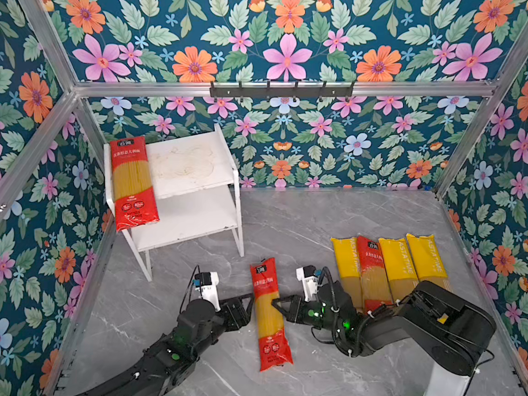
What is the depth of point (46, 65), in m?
0.869
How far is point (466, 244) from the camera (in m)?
1.137
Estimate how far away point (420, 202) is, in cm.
120.3
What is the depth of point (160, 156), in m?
0.848
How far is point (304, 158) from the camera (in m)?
1.165
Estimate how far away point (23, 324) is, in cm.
80.4
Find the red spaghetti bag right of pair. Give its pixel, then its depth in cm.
(134, 198), 72.1 cm
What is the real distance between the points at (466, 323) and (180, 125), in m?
0.924
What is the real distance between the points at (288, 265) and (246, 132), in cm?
44.8
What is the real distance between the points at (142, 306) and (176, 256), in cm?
18.1
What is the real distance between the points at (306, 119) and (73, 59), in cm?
67.2
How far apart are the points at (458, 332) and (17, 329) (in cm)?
91.3
